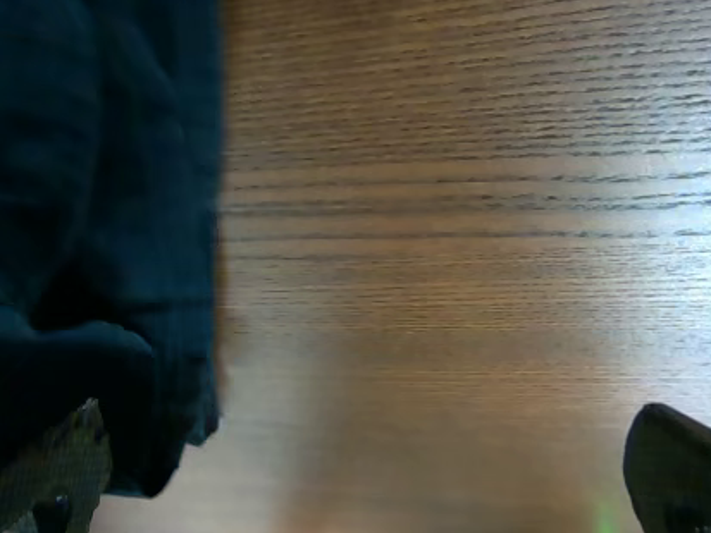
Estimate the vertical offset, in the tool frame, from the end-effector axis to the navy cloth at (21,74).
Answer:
1.8 inches up
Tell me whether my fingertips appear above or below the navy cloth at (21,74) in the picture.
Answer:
below
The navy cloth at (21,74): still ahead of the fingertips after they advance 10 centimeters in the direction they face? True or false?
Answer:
false
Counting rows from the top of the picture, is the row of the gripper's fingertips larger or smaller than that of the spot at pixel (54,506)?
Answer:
smaller
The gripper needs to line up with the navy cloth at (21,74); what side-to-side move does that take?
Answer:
3.5 inches to the left
